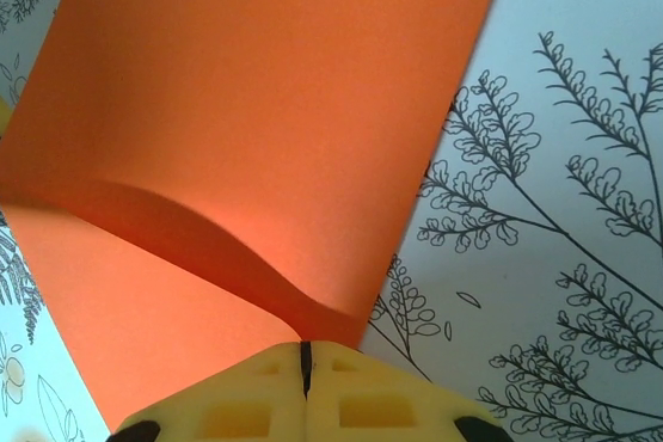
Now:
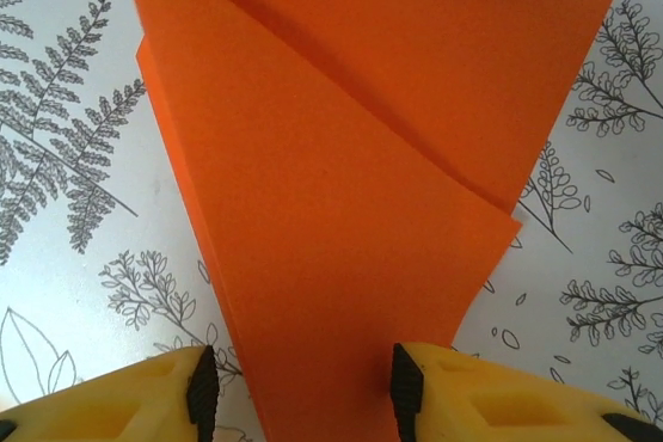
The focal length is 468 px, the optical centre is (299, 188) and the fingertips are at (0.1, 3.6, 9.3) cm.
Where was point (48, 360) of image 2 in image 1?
[62, 413]
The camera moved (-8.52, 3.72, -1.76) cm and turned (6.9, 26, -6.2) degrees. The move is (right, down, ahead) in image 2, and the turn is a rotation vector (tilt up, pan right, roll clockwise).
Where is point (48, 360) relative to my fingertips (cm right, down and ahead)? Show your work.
Match in image 1: (62, 413)
Lens distortion: small
Without the rotation = (62, 413) rotated by (-6.9, -26, 6.2) degrees = (-420, 574)
Parallax in x = -420 - 48 = -468 px
Pixels from centre = -420 - 299 = -719 px
Depth = (focal length * move right - pixels from centre * move ahead) / parallax = (468 * (-8.52) - (-719) * (-1.76)) / (-468) = (-3987.36 - 1265.44) / (-468) = -5252.8 / (-468) = 11.2 cm
Right of the camera = (x - centre x) * depth / focal length = (48 - 299) * 11.2 / 468 = -6.0 cm
Down from the camera = (y - centre y) * depth / focal length = (360 - 188) * 11.2 / 468 = 4.1 cm
From the fingertips = (right, down, depth) - fingertips = (-6.0, 4.1, 11.2) - (0.1, 3.6, 9.3) = (-6.1, 0.5, 1.9) cm
Would closing now pinch that exact spot? no
